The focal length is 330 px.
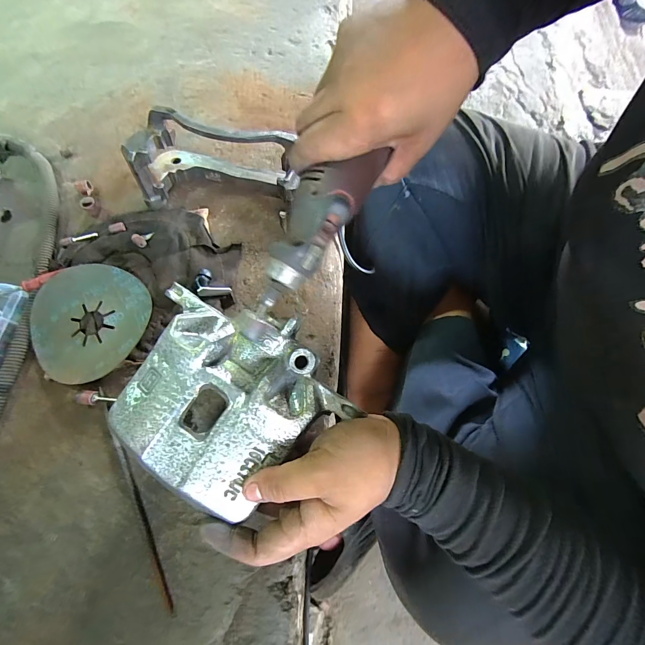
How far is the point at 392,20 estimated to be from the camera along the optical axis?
0.18m

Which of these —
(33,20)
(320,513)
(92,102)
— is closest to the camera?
(320,513)

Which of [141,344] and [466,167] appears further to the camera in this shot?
[466,167]

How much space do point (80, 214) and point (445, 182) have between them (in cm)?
40.5

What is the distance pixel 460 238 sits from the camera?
399mm

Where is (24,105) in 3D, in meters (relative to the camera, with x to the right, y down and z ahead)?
(-0.376, -0.274, 0.416)

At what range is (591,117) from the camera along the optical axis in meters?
0.71

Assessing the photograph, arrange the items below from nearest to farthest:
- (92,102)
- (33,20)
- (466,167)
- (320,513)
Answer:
(320,513) < (466,167) < (92,102) < (33,20)

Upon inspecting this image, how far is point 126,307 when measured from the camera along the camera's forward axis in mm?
308

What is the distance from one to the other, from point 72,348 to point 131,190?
184 millimetres

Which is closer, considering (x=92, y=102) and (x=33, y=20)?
(x=92, y=102)

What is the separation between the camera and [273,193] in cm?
35.8

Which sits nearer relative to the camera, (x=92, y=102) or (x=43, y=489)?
(x=43, y=489)

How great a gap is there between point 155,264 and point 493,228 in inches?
14.64

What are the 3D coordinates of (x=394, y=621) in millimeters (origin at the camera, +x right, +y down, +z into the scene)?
(91, 377, 416)

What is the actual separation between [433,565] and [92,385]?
31.4cm

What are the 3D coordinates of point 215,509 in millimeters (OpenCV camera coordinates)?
(-67, 117, 207)

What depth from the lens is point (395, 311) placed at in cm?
43.2

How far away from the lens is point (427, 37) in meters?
0.18

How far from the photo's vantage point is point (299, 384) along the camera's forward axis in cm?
22.7

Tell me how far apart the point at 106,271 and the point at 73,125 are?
0.756 feet

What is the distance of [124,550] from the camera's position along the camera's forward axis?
0.818ft

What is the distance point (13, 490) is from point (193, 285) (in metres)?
0.22
